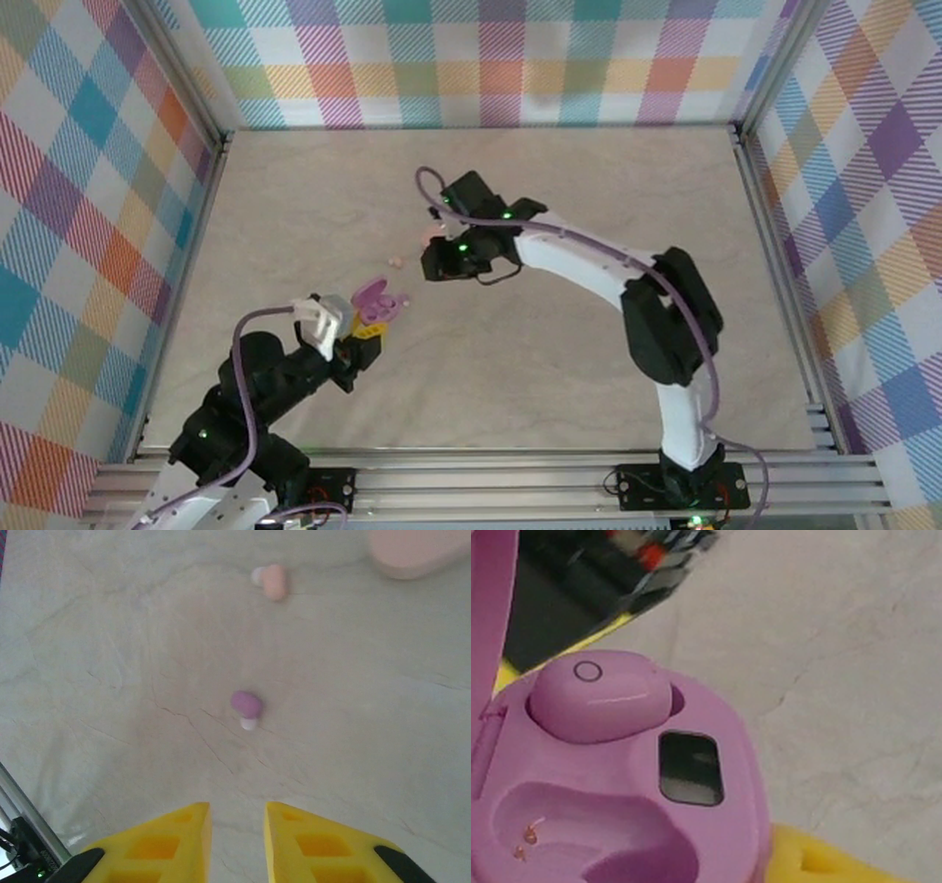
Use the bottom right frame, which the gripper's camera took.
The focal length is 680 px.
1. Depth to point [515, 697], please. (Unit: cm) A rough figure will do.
10cm
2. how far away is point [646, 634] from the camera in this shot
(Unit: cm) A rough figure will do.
45cm
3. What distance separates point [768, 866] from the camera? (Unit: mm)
81mm
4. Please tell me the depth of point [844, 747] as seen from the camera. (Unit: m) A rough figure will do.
0.41m
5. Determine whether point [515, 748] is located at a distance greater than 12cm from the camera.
No
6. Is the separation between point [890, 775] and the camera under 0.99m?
Yes
